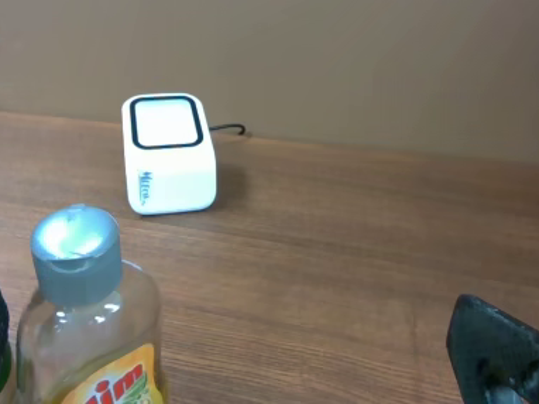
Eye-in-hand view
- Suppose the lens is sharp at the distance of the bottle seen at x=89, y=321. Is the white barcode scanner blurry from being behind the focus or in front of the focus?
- Behind the focus
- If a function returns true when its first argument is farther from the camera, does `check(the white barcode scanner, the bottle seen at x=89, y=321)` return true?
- Yes
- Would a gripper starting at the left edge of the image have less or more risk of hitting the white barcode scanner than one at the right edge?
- More
